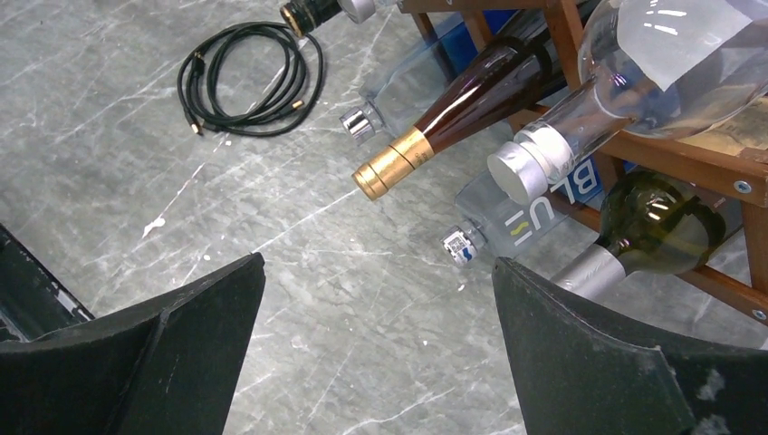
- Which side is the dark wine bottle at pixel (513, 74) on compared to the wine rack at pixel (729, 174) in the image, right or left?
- left
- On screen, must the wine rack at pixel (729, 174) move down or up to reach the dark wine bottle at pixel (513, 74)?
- up
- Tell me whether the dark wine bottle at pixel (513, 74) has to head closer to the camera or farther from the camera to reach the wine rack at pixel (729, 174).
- closer
